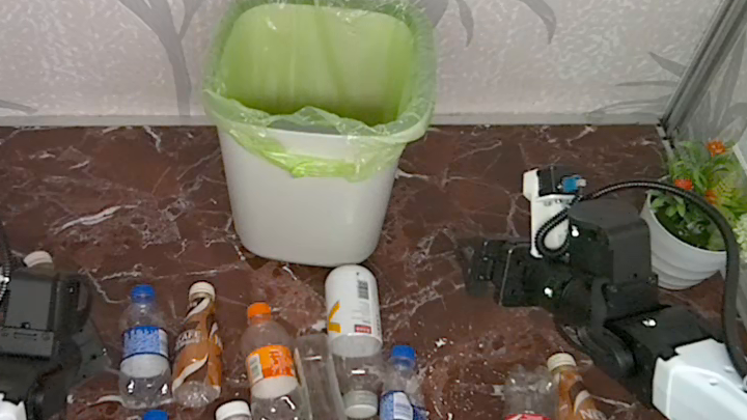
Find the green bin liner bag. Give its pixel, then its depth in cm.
(329, 81), 106.3 cm
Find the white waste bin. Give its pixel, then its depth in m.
(281, 212), 0.975 m
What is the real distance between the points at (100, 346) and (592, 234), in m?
0.49
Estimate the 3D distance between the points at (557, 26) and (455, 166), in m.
0.26
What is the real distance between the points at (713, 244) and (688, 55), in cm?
37.3
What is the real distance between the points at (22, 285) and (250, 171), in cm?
30.5
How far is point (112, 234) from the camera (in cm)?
110.0
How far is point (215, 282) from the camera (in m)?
1.04
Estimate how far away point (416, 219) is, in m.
1.12
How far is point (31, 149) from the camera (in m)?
1.22
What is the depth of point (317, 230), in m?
1.02
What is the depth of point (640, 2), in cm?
112.6
